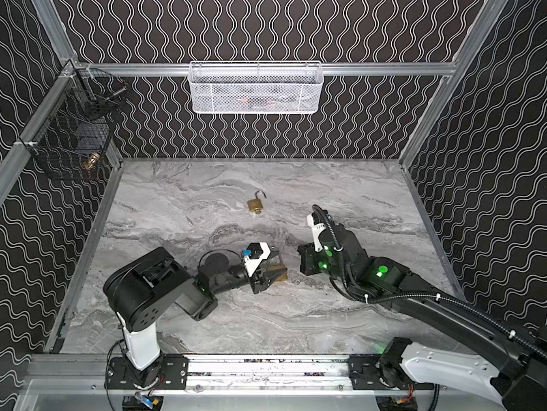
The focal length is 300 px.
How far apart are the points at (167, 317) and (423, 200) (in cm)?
100.5
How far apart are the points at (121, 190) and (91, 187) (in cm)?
10.3
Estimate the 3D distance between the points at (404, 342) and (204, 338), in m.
0.49
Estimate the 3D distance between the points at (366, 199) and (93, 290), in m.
0.96
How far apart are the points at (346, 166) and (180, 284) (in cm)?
91.0
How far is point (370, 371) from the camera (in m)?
0.76
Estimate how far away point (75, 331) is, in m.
0.83
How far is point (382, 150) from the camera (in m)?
1.24
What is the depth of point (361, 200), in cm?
110.0
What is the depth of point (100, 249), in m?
0.98
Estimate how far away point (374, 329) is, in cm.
83.2
